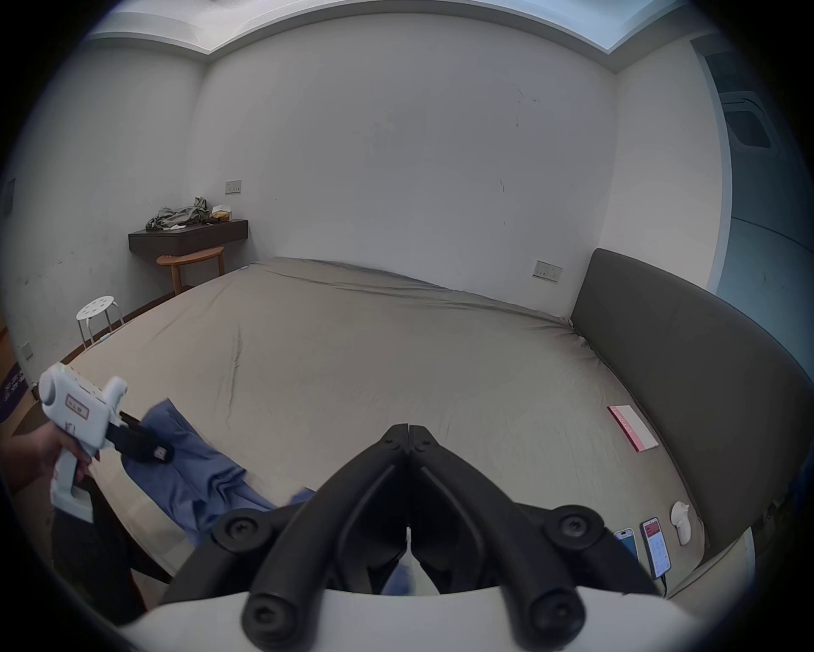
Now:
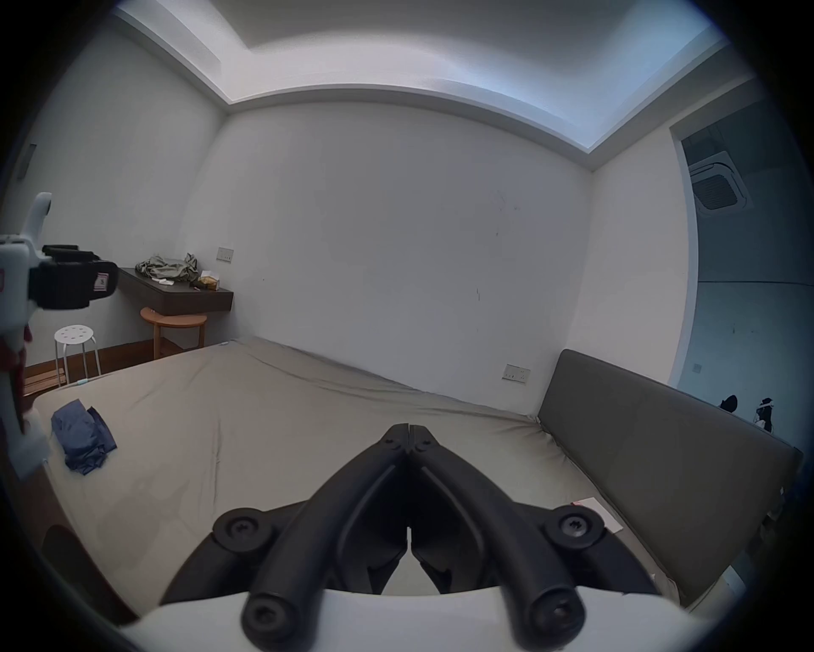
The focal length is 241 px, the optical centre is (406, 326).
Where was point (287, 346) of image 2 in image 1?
[308, 259]
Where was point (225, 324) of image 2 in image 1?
[243, 251]
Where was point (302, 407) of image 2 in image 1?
[325, 307]
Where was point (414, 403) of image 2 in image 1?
[441, 299]
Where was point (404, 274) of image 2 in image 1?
[421, 169]
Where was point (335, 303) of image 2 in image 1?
[352, 207]
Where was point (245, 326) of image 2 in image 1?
[263, 249]
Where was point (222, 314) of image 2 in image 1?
[239, 243]
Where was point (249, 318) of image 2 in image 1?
[266, 240]
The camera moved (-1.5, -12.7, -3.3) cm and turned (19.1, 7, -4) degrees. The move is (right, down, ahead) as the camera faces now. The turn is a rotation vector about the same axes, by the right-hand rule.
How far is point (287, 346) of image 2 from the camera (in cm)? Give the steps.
Same point in image 1: (308, 259)
Lens distortion: too large to triangulate
Depth ≈ 147.3 cm
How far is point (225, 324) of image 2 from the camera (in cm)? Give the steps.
Same point in image 1: (243, 251)
Lens distortion: too large to triangulate
Depth ≈ 148.8 cm
